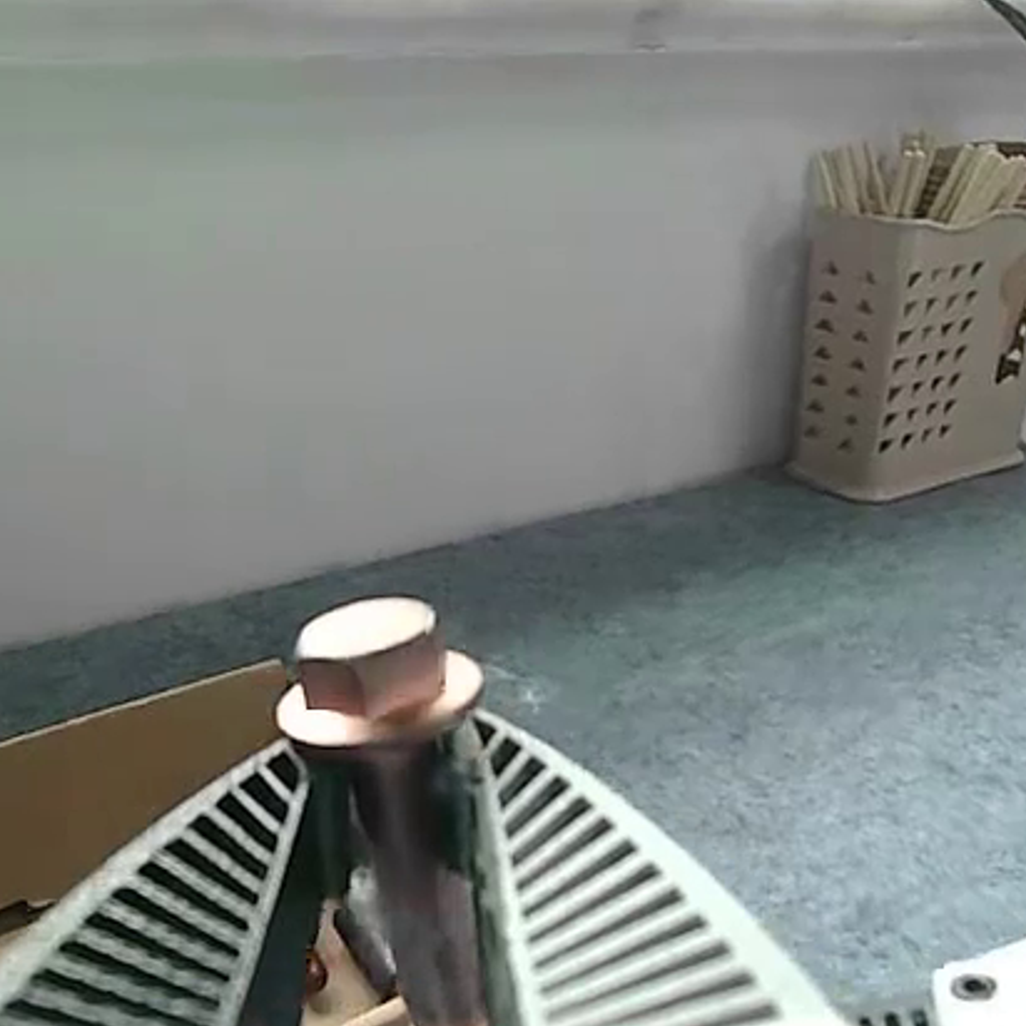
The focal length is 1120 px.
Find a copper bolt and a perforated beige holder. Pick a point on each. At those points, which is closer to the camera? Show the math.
Copper bolt: at (404, 845), depth ≈ 11.3 cm
Perforated beige holder: at (925, 322), depth ≈ 56.8 cm
Compare the depths: 11.3 < 56.8
Answer: copper bolt
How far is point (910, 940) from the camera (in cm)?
32.9
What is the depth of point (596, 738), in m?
0.41
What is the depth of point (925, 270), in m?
0.56
